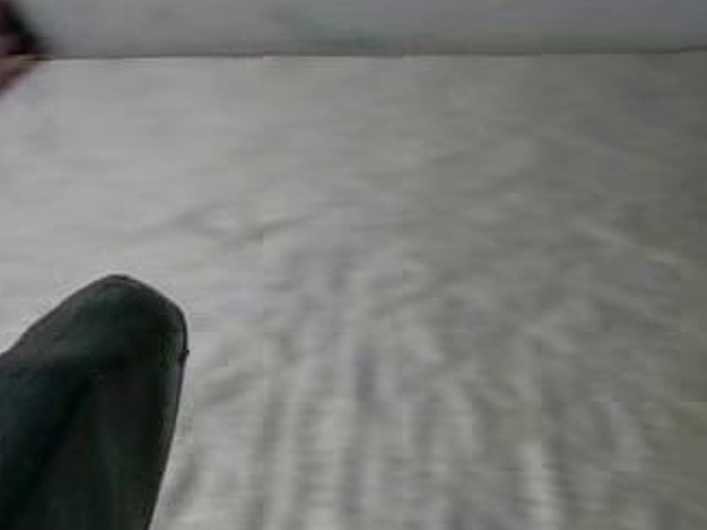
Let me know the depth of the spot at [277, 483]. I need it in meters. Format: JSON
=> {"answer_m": 0.641}
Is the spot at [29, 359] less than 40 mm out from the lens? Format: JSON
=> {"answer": false}
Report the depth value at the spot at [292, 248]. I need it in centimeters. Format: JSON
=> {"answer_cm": 92.0}
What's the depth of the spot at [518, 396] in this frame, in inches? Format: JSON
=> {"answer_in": 27.9}
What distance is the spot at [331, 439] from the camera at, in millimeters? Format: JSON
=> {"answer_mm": 675}
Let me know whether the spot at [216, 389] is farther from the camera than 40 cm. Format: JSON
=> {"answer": true}
